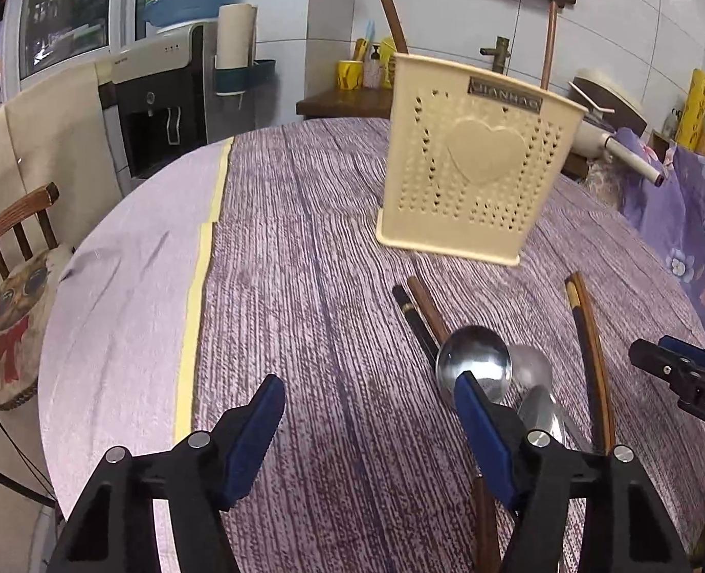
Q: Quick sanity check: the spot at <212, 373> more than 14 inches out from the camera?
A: no
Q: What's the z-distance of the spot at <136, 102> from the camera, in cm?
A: about 57.1 centimeters
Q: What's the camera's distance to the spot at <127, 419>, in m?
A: about 0.136 meters
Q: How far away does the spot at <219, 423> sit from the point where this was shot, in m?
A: about 0.081 meters
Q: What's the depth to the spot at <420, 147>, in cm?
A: about 19.8 centimeters
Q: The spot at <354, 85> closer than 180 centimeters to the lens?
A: yes
